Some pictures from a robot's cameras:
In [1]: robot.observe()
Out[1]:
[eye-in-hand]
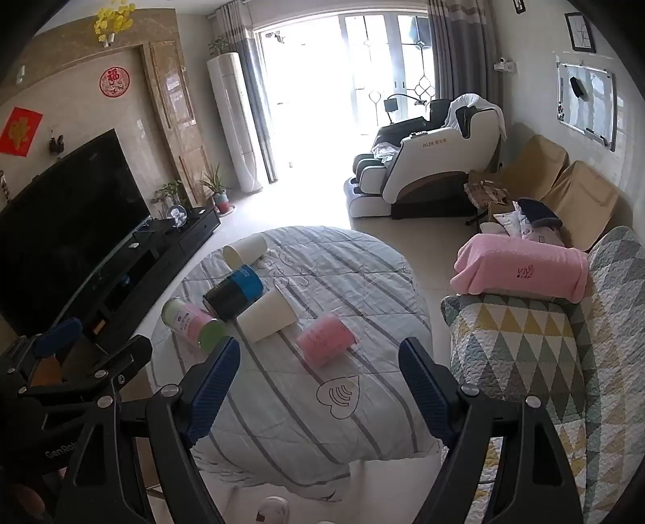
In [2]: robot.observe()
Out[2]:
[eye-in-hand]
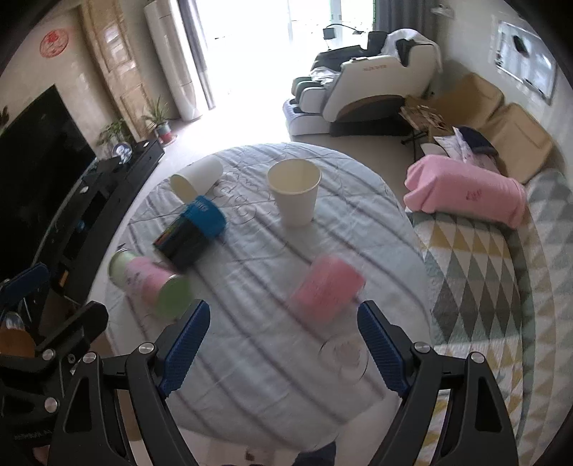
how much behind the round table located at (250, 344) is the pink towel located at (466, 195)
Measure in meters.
around 0.35 metres

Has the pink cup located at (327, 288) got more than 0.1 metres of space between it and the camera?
yes

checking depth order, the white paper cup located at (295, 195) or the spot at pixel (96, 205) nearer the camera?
the white paper cup located at (295, 195)

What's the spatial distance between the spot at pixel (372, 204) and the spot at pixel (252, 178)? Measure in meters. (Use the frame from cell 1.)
around 1.55 metres

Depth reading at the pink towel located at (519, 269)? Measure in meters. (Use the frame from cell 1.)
around 0.67 metres

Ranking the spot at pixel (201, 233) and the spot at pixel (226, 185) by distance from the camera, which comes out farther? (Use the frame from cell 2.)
the spot at pixel (226, 185)

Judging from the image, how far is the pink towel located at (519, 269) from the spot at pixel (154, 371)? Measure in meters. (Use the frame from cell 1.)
around 1.09 metres

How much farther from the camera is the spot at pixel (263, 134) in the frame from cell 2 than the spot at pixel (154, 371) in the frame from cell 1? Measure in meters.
1.42 metres

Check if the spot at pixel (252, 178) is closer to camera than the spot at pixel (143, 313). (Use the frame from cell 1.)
no

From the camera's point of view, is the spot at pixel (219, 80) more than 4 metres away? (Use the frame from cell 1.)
no

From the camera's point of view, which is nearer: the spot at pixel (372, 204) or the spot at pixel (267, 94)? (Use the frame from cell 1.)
the spot at pixel (372, 204)

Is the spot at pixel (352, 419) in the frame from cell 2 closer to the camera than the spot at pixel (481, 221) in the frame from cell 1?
yes

